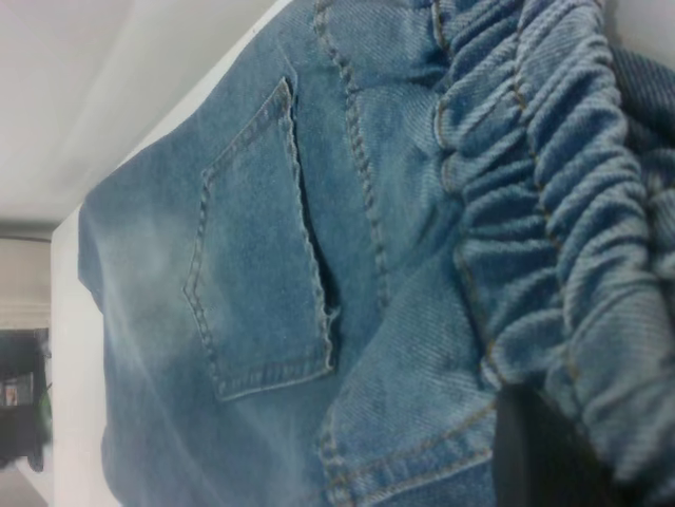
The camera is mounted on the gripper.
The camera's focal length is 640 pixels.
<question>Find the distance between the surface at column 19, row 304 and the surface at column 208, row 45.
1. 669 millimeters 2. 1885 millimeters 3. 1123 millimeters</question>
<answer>1</answer>
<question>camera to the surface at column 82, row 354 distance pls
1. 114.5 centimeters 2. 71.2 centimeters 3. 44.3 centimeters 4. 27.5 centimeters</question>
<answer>2</answer>
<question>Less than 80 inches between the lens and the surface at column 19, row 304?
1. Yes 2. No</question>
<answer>1</answer>
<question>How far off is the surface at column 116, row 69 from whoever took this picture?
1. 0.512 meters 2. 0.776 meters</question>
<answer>1</answer>
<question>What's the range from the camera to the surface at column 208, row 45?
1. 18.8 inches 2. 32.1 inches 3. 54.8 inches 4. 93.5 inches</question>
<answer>1</answer>
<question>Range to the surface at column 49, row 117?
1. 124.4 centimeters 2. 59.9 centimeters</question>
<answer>2</answer>
